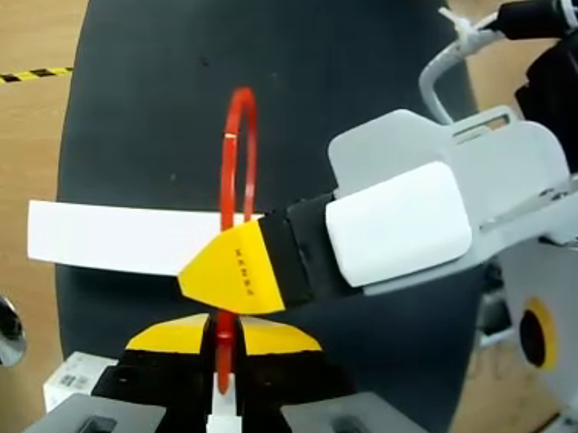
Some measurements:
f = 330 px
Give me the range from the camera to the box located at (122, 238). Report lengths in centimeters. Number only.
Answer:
27.8
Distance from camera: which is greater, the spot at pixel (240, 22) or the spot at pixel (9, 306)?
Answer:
spot at pixel (9, 306)
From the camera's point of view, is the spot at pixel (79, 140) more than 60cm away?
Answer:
nope
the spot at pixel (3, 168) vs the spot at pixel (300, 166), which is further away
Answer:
spot at pixel (3, 168)
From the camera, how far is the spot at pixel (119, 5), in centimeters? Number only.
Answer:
36.9
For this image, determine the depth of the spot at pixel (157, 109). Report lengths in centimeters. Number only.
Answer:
38.8
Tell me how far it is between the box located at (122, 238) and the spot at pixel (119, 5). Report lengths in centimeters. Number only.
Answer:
36.9
